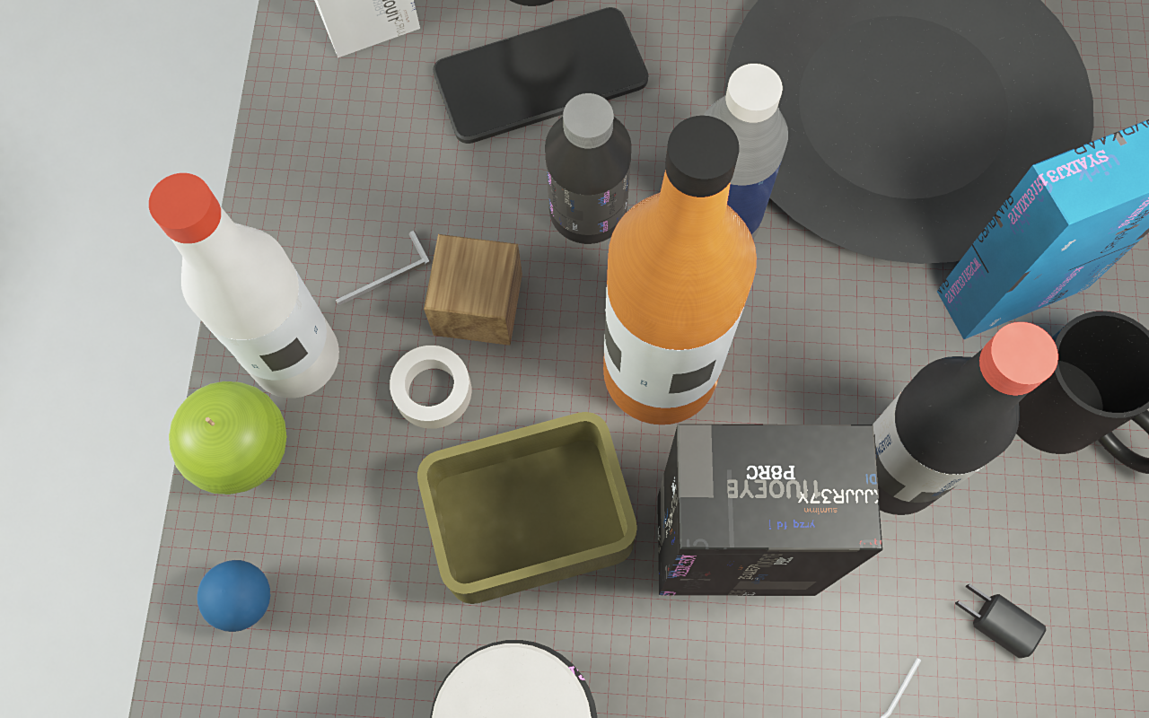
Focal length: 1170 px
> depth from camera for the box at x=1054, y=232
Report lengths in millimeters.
623
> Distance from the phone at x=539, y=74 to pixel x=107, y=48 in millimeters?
1189
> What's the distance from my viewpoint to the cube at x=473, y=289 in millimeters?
737
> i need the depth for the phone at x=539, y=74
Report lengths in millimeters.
837
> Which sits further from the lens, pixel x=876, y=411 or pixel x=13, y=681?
pixel x=13, y=681
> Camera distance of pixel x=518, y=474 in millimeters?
749
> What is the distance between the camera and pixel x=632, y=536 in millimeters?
688
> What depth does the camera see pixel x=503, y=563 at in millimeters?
731
